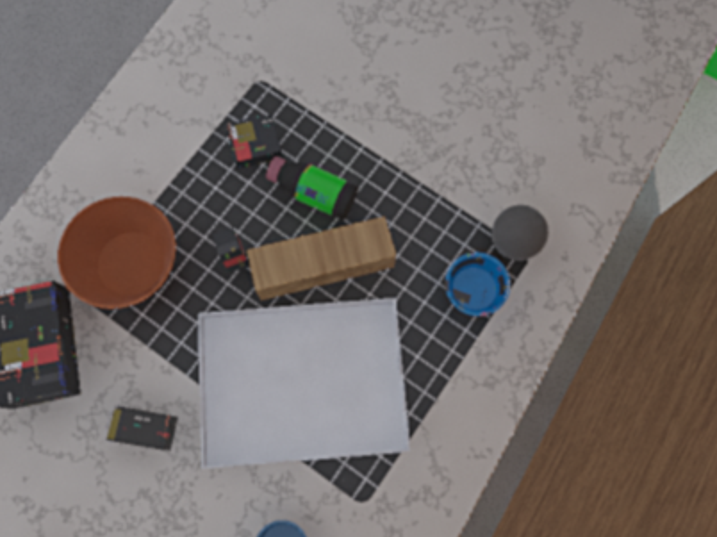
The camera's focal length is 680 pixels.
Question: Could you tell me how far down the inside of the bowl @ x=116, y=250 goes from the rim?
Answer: 5.3 cm

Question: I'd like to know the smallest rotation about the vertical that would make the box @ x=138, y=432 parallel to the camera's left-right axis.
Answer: 9 degrees

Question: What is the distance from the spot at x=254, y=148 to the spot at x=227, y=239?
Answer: 14.7 cm

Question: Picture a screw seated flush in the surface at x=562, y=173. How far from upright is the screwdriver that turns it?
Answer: 0 degrees

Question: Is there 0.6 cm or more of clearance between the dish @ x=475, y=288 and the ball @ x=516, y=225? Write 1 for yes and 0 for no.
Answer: 1

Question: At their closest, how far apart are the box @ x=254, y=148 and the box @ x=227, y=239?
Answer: 10.3 cm

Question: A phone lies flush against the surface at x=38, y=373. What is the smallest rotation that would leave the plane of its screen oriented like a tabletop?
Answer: 0 degrees

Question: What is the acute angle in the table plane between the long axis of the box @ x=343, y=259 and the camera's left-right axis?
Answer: 15 degrees

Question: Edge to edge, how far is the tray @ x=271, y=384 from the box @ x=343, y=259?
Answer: 1.5 cm

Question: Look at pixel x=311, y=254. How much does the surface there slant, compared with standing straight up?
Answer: 90 degrees

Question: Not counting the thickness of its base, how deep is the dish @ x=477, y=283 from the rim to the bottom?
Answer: 2.3 cm

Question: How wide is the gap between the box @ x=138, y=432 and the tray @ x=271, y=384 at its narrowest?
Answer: 3.0 cm

